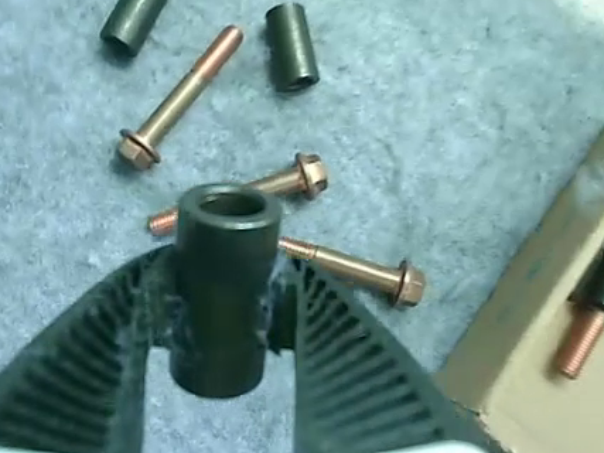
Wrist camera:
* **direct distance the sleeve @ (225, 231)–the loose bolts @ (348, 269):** 16.2 centimetres
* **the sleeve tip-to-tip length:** 3.9 centimetres
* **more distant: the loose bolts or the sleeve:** the loose bolts
